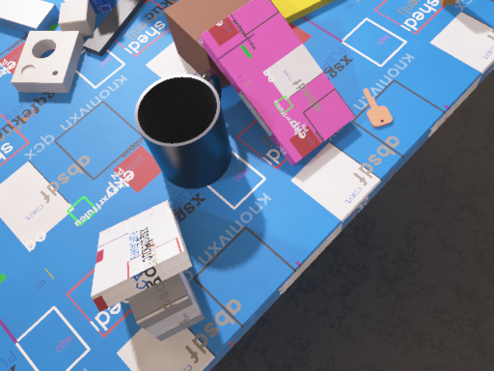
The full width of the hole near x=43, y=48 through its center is 3 centimetres.
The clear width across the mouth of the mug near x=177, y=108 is 8 centimetres.
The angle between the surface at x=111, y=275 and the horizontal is 46 deg.
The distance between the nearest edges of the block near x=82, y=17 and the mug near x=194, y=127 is 21 centimetres.
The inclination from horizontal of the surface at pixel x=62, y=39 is 0 deg.
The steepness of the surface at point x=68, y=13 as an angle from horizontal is 0 deg.
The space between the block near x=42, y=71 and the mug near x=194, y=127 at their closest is 16 centimetres.
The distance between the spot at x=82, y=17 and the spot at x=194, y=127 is 23 centimetres.
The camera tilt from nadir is 27 deg.
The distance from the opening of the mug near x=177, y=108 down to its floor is 9 centimetres.
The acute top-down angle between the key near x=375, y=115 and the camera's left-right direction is 73 deg.
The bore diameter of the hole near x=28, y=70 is 2 centimetres.
